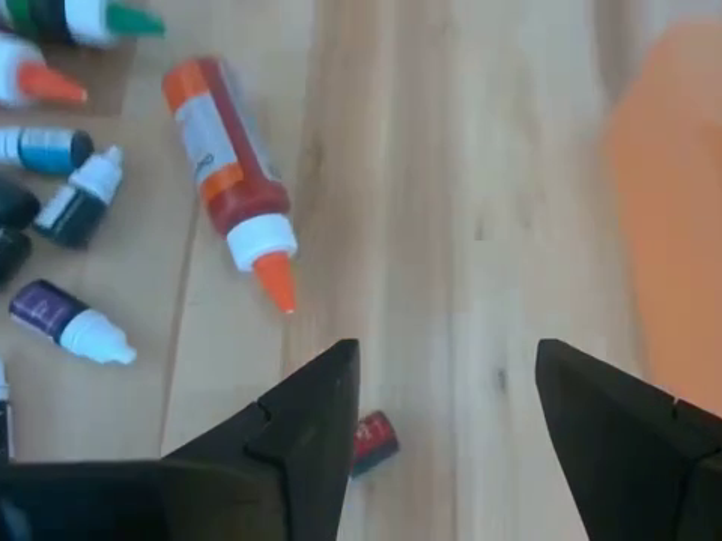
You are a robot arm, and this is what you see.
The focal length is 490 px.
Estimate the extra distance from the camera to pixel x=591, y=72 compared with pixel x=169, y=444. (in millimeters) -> About 85 mm
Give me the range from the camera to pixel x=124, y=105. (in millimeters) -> About 249 mm
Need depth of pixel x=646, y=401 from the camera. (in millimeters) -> About 70 mm
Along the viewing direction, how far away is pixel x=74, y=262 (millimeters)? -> About 223 mm
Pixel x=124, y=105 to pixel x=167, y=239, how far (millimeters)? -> About 75 mm
